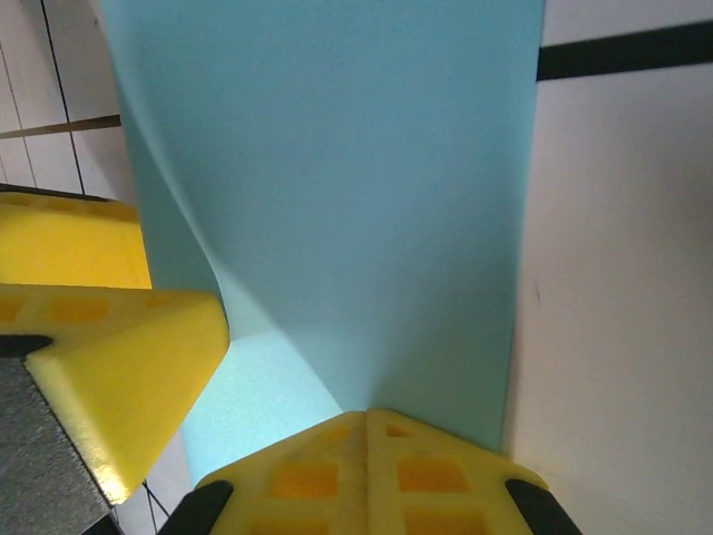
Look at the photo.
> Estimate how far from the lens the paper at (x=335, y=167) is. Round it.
Its depth is about 8 centimetres.
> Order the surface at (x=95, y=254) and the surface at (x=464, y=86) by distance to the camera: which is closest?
Closer: the surface at (x=464, y=86)
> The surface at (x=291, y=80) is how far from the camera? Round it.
Roughly 8 centimetres.
